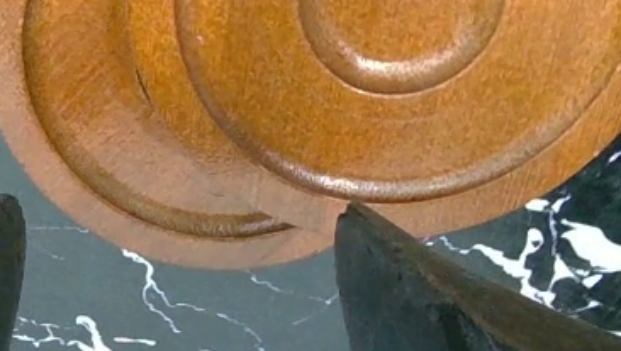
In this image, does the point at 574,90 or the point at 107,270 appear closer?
the point at 574,90

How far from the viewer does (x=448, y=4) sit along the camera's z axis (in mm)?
156

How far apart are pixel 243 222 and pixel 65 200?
4.3cm

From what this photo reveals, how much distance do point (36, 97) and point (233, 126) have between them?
0.151ft

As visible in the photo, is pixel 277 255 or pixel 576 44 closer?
pixel 576 44

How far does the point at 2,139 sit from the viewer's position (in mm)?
173

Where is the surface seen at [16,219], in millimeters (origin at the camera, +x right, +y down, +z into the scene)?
(-58, 9, 139)

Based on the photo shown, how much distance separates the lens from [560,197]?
199 mm

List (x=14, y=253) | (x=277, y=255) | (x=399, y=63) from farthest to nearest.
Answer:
(x=277, y=255), (x=399, y=63), (x=14, y=253)

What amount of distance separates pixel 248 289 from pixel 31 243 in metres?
0.060

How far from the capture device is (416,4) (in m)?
0.155

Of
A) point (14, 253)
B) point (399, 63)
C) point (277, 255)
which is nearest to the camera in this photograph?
point (14, 253)

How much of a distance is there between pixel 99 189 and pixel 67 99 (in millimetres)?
23

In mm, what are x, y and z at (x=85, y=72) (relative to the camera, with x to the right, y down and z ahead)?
(-51, -23, 159)

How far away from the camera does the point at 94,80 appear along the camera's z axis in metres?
0.160

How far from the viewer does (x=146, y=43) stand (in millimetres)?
143

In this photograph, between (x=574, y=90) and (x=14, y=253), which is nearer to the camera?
(x=14, y=253)

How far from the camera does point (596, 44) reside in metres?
0.156

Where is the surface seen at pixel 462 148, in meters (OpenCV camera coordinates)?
(0.032, -0.006, 0.165)

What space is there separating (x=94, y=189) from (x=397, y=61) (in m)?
0.076

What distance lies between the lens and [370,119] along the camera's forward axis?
16.0 centimetres

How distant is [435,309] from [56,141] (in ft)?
0.340

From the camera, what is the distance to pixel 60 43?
155mm
